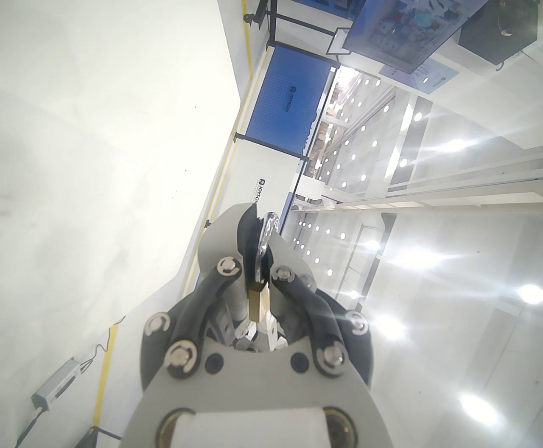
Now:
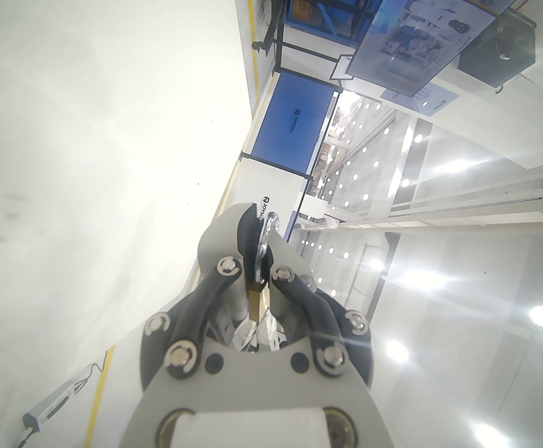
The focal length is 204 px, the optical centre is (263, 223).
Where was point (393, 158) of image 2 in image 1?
[391, 137]
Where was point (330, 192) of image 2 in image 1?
[327, 173]
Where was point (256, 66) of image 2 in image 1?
[248, 41]
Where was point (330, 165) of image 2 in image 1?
[328, 145]
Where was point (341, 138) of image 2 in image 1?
[340, 117]
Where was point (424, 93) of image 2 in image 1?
[424, 69]
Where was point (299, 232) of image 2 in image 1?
[296, 213]
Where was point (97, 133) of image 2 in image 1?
[76, 129]
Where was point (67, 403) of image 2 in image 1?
[74, 382]
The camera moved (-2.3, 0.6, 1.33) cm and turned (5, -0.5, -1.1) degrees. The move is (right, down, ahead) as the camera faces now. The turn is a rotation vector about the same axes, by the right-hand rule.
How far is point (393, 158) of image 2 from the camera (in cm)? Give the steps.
In image 1: (391, 137)
Lens distortion: small
With the camera's turn undone = (391, 137) rotated by (-5, 0.5, 1.1) degrees = (391, 159)
Shift in x = 391 − 393 = -2 px, too small to triangulate
Depth by eye ≈ 457.1 cm
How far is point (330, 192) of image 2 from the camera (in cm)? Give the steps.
In image 1: (327, 173)
Lens distortion: small
With the camera's turn undone = (327, 173) rotated by (-5, 0.5, 1.1) degrees = (329, 193)
Shift in x = 329 − 330 = -1 px, too small to triangulate
Depth by eye ≈ 651.8 cm
